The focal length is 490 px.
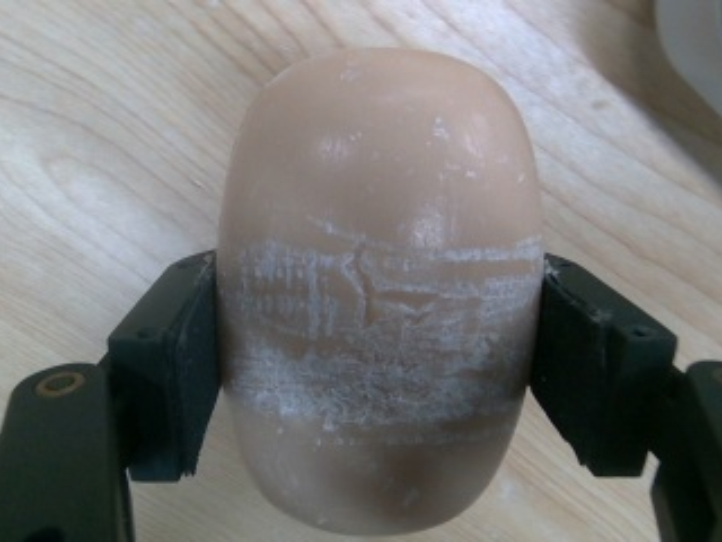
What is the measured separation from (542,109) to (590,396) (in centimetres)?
6.9

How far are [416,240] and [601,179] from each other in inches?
3.05

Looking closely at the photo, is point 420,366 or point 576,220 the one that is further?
point 576,220

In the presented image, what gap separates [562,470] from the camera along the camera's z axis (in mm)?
155

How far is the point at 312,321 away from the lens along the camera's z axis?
67mm

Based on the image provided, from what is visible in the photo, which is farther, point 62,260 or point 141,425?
point 62,260

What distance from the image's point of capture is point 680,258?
0.424 ft

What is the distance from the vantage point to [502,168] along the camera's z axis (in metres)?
0.070

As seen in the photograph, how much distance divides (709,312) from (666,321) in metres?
0.011

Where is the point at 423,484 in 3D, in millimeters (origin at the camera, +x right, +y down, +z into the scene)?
(9, 33, 75)

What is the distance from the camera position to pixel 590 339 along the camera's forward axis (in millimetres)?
73

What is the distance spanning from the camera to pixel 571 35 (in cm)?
10.8

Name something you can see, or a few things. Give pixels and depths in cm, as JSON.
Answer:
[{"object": "beige oval soap bar", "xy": [377, 281], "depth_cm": 6.5}]

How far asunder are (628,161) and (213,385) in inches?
4.21

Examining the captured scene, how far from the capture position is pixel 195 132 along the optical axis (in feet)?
0.366

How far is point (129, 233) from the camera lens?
0.120 m

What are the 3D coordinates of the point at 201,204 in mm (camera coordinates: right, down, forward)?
(-39, -16, 118)
